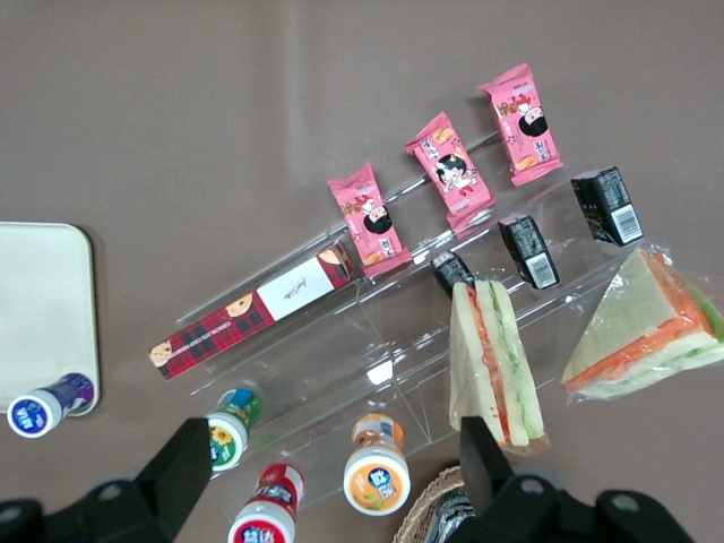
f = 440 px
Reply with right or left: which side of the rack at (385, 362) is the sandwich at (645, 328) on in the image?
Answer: right
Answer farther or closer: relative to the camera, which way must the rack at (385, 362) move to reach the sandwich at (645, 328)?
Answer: closer
